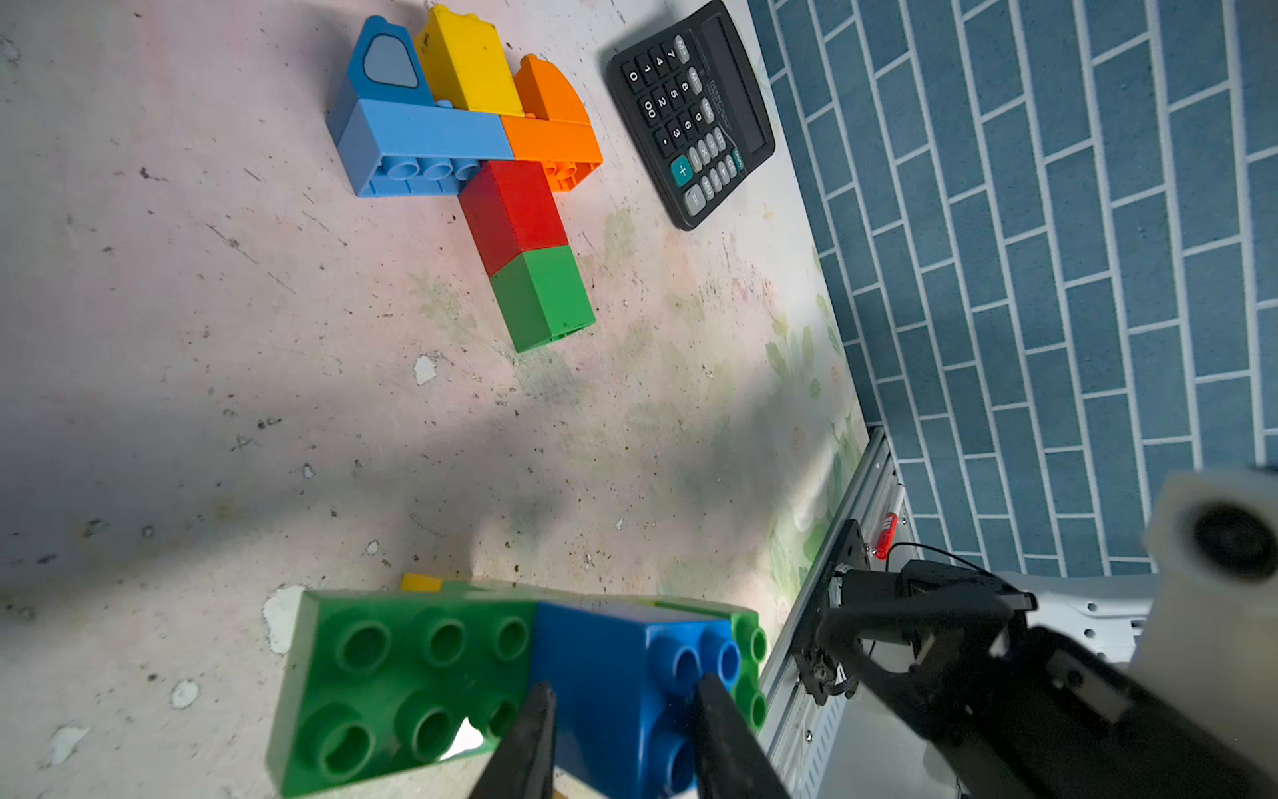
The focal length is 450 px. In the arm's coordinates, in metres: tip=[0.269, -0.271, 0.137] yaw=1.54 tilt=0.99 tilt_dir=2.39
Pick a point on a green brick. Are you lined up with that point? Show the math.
Green brick: at (539, 287)
Going straight down, the gripper lands at: (624, 682)
Error right in the picture ≈ 0.035 m, ignoring height (the point only appears left of the landing spot because of the viewpoint)
Error up in the picture ≈ 0.134 m
Picture right, in the arm's axes = (cos(yaw), sin(yaw)) = (cos(1.54), sin(1.54)) = (0.031, 1.000)
Picture up, in the arm's axes = (-sin(yaw), cos(yaw)) = (-1.000, 0.031)
Move = error right * picture right + error up * picture up = 0.035 * (0.031, 1.000) + 0.134 * (-1.000, 0.031) = (-0.133, 0.039) m
New position = tip + move = (0.269, -0.271) + (-0.133, 0.039) = (0.136, -0.232) m
Distance to move = sqrt((-0.133)^2 + 0.039^2) = 0.139 m
Lined up (within 0.02 m)? 0.139 >= 0.02, so no
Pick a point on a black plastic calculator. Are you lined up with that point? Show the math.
Black plastic calculator: at (681, 81)
Going straight down, the gripper lands at: (624, 682)
Error right in the picture ≈ 0.157 m
Error up in the picture ≈ 0.341 m
Picture right, in the arm's axes = (cos(yaw), sin(yaw)) = (cos(1.54), sin(1.54)) = (0.031, 1.000)
Picture up, in the arm's axes = (-sin(yaw), cos(yaw)) = (-1.000, 0.031)
Move = error right * picture right + error up * picture up = 0.157 * (0.031, 1.000) + 0.341 * (-1.000, 0.031) = (-0.336, 0.168) m
New position = tip + move = (0.269, -0.271) + (-0.336, 0.168) = (-0.067, -0.103) m
Distance to move = sqrt((-0.336)^2 + 0.168^2) = 0.376 m
Lined up (within 0.02 m)? 0.376 >= 0.02, so no
